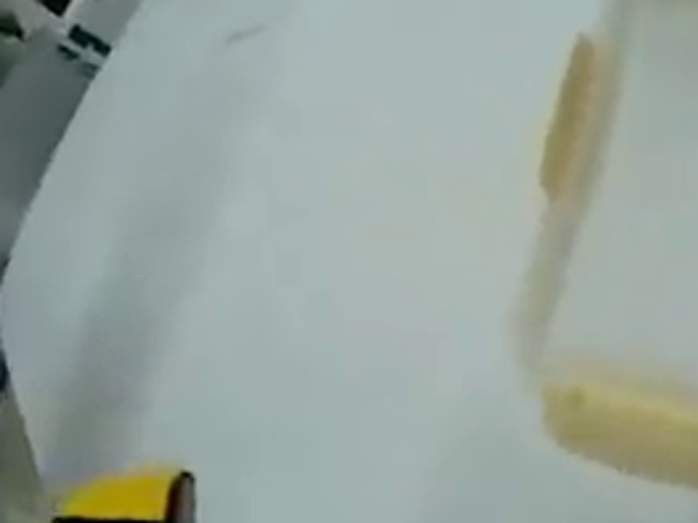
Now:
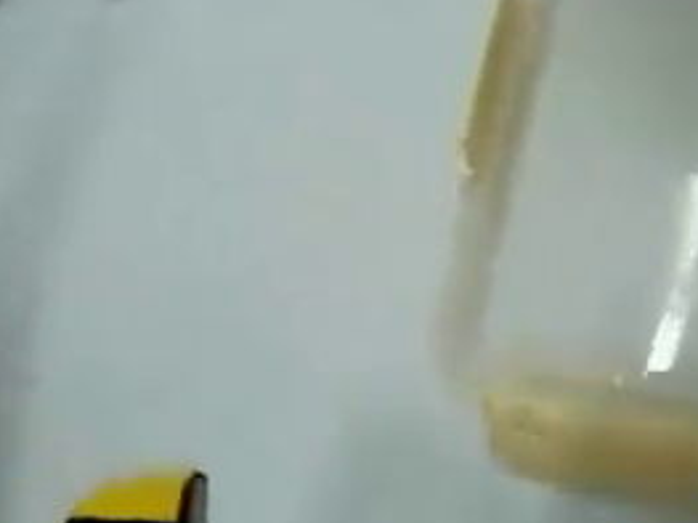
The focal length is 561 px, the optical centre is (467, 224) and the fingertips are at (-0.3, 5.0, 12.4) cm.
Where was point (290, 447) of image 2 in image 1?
[380, 439]
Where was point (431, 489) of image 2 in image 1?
[502, 475]
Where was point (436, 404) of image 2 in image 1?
[513, 399]
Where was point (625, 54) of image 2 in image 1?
[684, 95]
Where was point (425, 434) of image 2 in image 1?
[501, 426]
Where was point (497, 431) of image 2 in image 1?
[562, 423]
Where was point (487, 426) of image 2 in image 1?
[554, 419]
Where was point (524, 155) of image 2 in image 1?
[595, 182]
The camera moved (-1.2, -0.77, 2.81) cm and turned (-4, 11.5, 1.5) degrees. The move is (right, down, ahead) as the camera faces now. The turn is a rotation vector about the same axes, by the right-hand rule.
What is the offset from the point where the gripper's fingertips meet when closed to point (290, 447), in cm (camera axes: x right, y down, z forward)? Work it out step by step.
In image 1: (380, 439)
Lens distortion: too large to triangulate
Depth by eye ≈ 16.7 cm
Right of the camera ≈ -5.8 cm
Down from the camera ≈ 7.3 cm
Offset = (right, down, depth) − fingertips = (-5.8, 7.3, 16.7) − (-0.3, 5.0, 12.4) = (-5.5, 2.3, 4.3) cm
Would the fingertips close on that exact spot? no
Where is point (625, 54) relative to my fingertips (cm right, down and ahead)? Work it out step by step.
In image 1: (684, 95)
Lens distortion: too large to triangulate
Depth by eye ≈ 17.0 cm
Right of the camera ≈ 5.1 cm
Down from the camera ≈ -5.5 cm
Offset = (right, down, depth) − fingertips = (5.1, -5.5, 17.0) − (-0.3, 5.0, 12.4) = (5.4, -10.5, 4.6) cm
Would the fingertips close on that exact spot? no
